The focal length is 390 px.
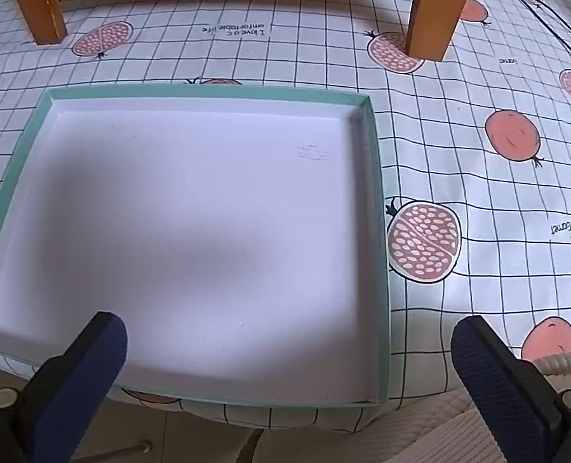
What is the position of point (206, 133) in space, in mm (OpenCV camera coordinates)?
(-69, -84, 326)

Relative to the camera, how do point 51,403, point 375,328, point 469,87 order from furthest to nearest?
point 469,87 → point 375,328 → point 51,403

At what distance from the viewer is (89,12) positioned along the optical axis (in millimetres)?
417

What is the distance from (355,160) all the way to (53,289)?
0.863ft

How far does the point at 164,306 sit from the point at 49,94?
0.814 feet

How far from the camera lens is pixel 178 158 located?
314mm

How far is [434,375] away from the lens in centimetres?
23.9

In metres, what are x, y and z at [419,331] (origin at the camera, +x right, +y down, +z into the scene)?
(0.092, 0.071, 0.253)

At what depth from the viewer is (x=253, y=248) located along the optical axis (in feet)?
0.95

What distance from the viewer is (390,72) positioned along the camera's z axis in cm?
34.8

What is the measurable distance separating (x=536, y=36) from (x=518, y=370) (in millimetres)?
530

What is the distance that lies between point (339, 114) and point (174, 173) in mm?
150

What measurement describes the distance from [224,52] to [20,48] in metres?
0.30

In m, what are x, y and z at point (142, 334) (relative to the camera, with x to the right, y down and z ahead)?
(-0.099, 0.075, 0.255)

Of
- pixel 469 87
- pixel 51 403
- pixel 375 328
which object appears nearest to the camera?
pixel 51 403

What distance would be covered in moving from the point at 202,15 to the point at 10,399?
45.3cm

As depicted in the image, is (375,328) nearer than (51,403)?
No

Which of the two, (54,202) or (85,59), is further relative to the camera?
(85,59)

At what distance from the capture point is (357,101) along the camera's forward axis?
1.032 ft

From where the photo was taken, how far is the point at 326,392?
24.5 centimetres

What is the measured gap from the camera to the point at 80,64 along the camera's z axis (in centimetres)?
36.9

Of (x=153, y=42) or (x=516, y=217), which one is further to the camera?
(x=153, y=42)

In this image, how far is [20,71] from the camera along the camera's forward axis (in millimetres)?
369
